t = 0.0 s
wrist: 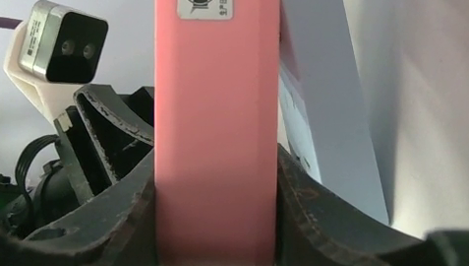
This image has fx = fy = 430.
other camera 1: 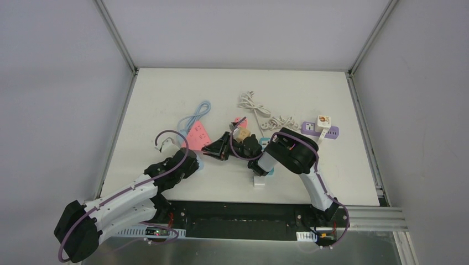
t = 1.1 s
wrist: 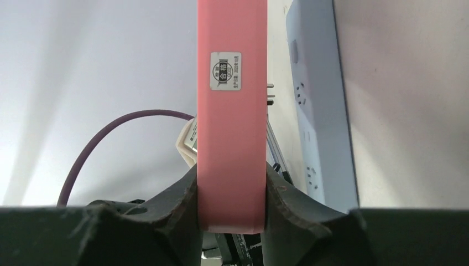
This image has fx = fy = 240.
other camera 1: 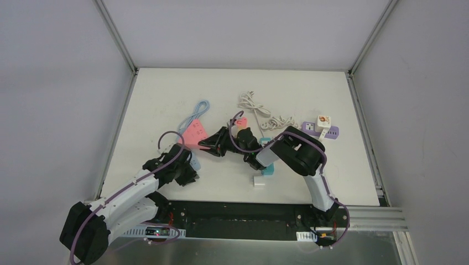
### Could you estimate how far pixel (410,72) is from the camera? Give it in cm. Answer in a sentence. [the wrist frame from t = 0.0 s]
Pixel (410,72) lies at roughly 16.3 cm from the camera.

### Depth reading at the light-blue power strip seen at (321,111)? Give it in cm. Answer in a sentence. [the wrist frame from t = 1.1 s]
The camera sees the light-blue power strip seen at (321,111) at a depth of 16.4 cm.

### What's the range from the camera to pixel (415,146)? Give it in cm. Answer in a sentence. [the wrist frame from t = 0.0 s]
Along the camera's viewing axis, pixel (415,146) is 16.1 cm out.

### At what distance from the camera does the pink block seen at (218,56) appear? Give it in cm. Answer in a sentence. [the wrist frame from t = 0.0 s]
The estimated depth of the pink block seen at (218,56) from the camera is 9.8 cm.

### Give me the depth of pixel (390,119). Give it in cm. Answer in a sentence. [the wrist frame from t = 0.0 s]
From where the picture was taken, pixel (390,119) is about 18.0 cm away.

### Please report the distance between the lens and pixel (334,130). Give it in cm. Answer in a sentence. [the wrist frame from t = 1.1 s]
The range from the camera to pixel (334,130) is 16.4 cm.

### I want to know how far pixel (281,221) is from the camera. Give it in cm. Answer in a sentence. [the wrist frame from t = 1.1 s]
Seen from the camera, pixel (281,221) lies at a depth of 7.3 cm.

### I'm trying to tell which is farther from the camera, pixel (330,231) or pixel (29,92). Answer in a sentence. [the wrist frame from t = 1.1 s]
Of pixel (330,231) and pixel (29,92), the camera is farther from pixel (29,92).

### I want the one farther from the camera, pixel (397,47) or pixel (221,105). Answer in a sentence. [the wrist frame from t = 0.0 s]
From the camera's viewpoint, the farther of pixel (397,47) and pixel (221,105) is pixel (397,47).

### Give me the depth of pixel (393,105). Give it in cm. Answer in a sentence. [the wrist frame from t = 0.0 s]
Seen from the camera, pixel (393,105) lies at a depth of 17.7 cm.

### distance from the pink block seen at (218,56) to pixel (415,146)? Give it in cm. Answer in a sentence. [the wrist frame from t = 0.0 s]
The real-world distance between the pink block seen at (218,56) and pixel (415,146) is approximately 9.9 cm.

